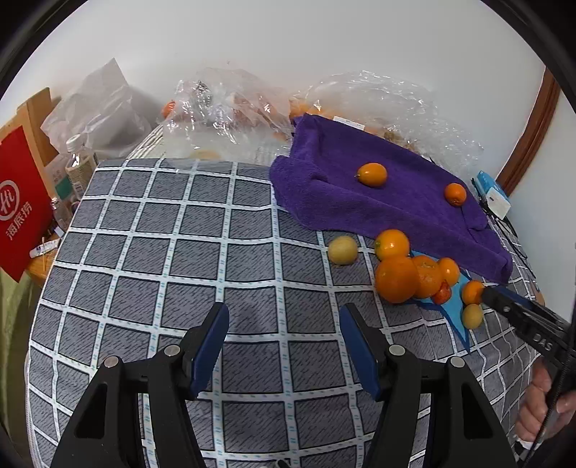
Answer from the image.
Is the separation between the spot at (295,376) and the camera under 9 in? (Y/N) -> Y
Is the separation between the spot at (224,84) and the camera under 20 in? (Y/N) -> Y
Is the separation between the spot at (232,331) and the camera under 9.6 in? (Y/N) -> Y
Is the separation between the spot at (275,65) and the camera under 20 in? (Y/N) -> Y
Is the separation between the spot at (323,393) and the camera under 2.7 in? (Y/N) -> N
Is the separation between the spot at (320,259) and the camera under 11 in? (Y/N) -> Y
